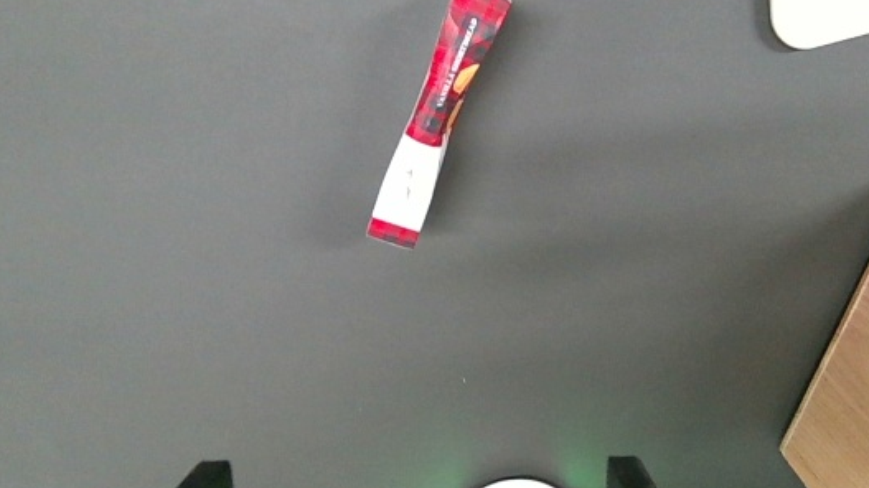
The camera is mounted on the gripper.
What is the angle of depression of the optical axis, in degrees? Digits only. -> 67
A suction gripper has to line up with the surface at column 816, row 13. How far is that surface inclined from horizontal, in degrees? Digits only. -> 0
